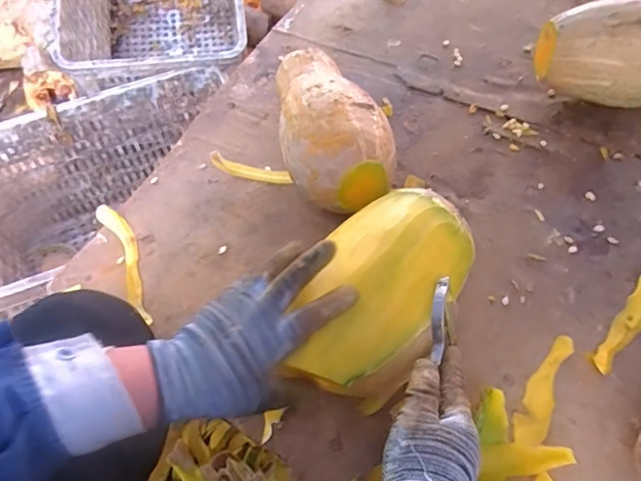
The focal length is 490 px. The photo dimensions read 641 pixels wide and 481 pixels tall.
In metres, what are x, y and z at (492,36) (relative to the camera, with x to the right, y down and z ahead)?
(0.278, -0.329, 0.790)

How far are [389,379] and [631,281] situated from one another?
1.055 feet

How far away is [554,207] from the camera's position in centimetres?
60.6

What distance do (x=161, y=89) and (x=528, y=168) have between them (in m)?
0.658

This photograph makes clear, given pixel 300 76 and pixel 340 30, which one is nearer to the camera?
pixel 300 76

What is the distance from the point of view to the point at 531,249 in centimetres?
57.5

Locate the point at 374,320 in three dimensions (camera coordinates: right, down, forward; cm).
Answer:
(4.5, 6.7, 40.8)

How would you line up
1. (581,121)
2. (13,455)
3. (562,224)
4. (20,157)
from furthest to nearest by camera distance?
(20,157), (581,121), (562,224), (13,455)

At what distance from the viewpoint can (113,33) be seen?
1209 mm

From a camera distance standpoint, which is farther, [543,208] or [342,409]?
[543,208]

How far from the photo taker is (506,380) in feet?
1.626

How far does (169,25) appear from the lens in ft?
4.168

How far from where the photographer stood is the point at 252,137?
70.4cm

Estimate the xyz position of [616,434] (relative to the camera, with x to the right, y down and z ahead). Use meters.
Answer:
(0.281, 0.184, 0.465)

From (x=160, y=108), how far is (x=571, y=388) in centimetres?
82.8

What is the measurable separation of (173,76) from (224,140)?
297 millimetres

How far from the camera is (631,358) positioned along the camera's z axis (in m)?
0.501

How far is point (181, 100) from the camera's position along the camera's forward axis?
947 mm

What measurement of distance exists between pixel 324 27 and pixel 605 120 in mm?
451

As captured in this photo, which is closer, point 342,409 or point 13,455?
point 13,455

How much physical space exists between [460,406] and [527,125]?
1.504 feet

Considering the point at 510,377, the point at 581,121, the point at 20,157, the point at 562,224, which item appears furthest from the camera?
the point at 20,157

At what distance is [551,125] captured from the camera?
67.4 centimetres
